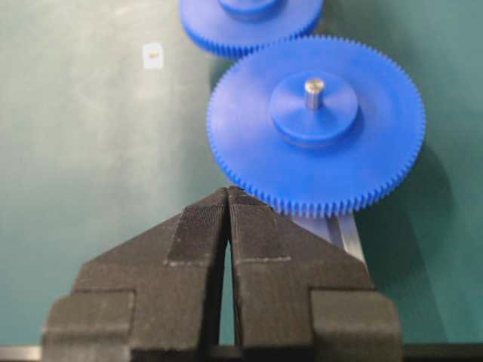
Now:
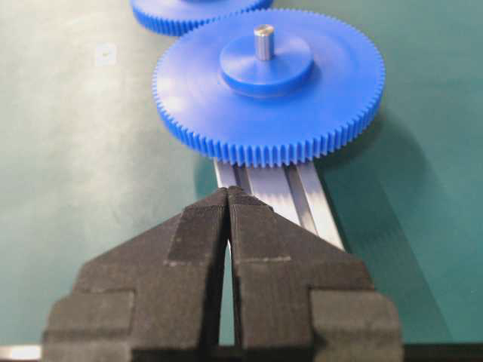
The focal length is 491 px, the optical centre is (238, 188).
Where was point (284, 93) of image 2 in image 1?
[330, 145]
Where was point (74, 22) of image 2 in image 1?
[120, 12]
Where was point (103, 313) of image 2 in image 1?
on the gripper
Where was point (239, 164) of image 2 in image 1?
[285, 213]
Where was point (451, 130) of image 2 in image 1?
[481, 171]
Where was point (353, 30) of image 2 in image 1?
[399, 72]
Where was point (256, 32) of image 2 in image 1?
[306, 85]
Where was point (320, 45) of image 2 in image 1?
[365, 88]
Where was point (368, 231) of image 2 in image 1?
[395, 273]
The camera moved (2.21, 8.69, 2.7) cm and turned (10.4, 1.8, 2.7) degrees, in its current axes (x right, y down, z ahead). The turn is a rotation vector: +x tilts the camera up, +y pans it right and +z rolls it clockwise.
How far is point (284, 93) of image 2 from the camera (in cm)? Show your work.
Same point in image 1: (330, 145)
Lens distortion: small
With the camera's turn undone = (330, 145) rotated by (-10.4, -1.8, -2.7) degrees = (314, 230)
Parallax in y = 230 − 93 = 137 px
Pixels from centre = 230 − 188 = 42 px
Depth = (focal length × move down − pixels from centre × move ahead) / parallax = (491 × 8.69 − 42 × 2.7) / 137 = (4266.79 − 113.4) / 137 = 4153.39 / 137 = 30.3 cm
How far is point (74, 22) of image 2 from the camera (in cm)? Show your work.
Same point in image 1: (120, 12)
Lens distortion: small
With the camera's turn undone = (120, 12) rotated by (-10.4, -1.8, -2.7) degrees = (103, 112)
Parallax in y = 112 − 22 = 90 px
Pixels from centre = 112 − 188 = -76 px
Depth = (focal length × move down − pixels from centre × move ahead) / parallax = (491 × 8.69 − (-76) × 2.7) / 90 = (4266.79 − (-205.2)) / 90 = 4471.99 / 90 = 49.7 cm
